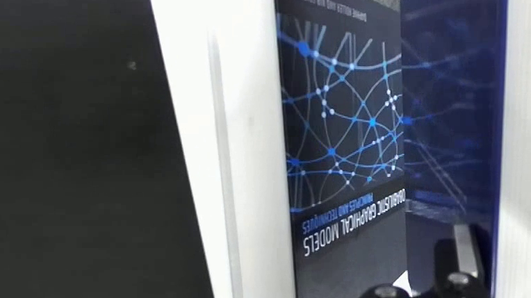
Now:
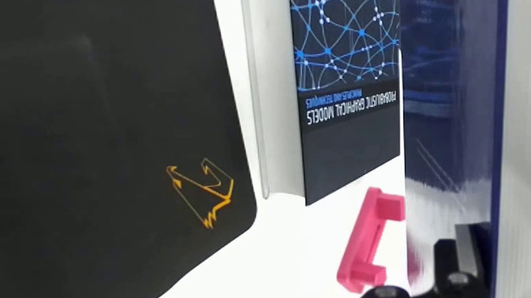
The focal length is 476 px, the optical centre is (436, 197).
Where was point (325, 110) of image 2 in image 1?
[328, 230]
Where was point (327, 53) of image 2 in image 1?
[331, 155]
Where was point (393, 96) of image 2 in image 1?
[408, 194]
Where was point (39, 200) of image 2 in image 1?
out of view
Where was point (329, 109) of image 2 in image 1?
[333, 228]
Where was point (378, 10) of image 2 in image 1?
[391, 93]
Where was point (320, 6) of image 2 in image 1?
[322, 95]
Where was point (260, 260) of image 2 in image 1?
out of view
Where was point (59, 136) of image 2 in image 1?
out of view
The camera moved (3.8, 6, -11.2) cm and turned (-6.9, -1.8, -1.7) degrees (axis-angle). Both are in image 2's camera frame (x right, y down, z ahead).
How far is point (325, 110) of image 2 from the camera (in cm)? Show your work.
In image 1: (328, 230)
Lens distortion: small
With the camera's turn undone = (328, 230) rotated by (6.9, 1.8, 1.7) degrees = (344, 170)
Shift in y = 170 − 110 = 60 px
Pixels from centre = 170 − 197 = -27 px
Depth = (focal length × move down − pixels from centre × move ahead) ÷ shift = (476 × 6 − (-27) × (-11.2)) ÷ 60 = (2856 − 302.4) ÷ 60 = 2553.6 ÷ 60 = 42.6 cm
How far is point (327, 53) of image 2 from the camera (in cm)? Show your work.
In image 1: (331, 155)
Lens distortion: small
With the camera's turn undone = (331, 155) rotated by (6.9, 1.8, 1.7) degrees = (347, 94)
Shift in y = 94 − 53 = 41 px
Pixels from centre = 94 − 197 = -103 px
Depth = (focal length × move down − pixels from centre × move ahead) ÷ shift = (476 × 6 − (-103) × (-11.2)) ÷ 41 = (2856 − 1153.6) ÷ 41 = 1702.4 ÷ 41 = 41.5 cm
